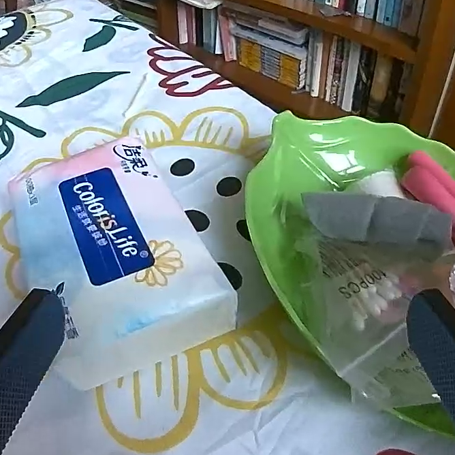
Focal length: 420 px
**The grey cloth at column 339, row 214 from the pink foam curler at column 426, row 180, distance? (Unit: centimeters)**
My estimate is 6.1 cm.

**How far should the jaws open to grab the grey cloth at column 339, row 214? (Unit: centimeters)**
Something like 2.4 cm.

